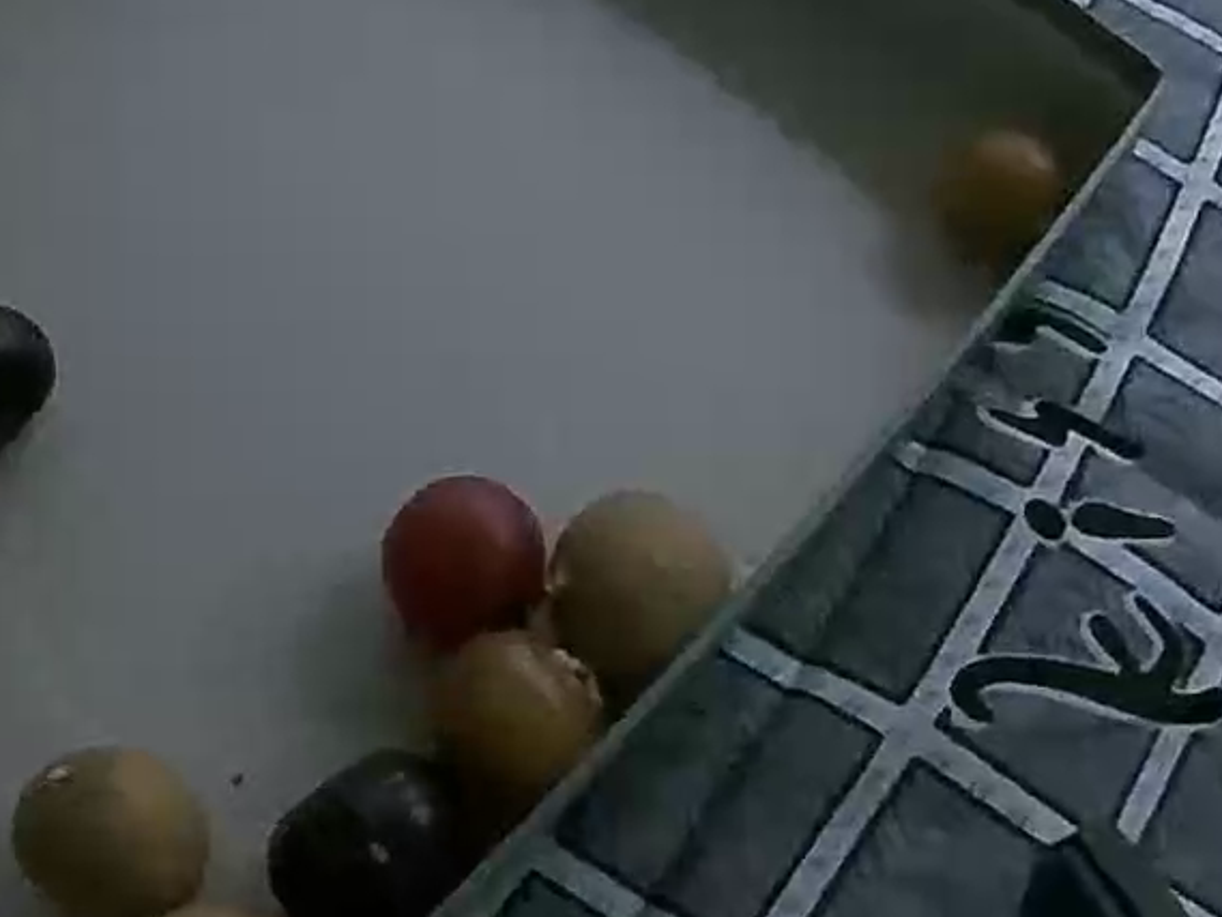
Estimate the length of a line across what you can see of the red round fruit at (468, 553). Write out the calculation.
Physical size ≈ 2.3 cm
Opposite edges: (386, 588), (539, 525)
Apparent size = √((539 − 386)² + (588 − 525)²) = 165 px
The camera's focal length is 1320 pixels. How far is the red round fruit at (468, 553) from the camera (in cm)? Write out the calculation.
Distance = focal length × physical size / apparent size = 1320 × 2.3 / 165 = 18.4 cm
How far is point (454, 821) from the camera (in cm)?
16.3
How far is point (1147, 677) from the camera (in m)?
0.18
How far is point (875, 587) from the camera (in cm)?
19.3
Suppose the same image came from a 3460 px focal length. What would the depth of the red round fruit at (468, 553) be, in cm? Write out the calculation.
Distance = focal length × physical size / apparent size = 3460 × 2.3 / 165 = 48.2 cm
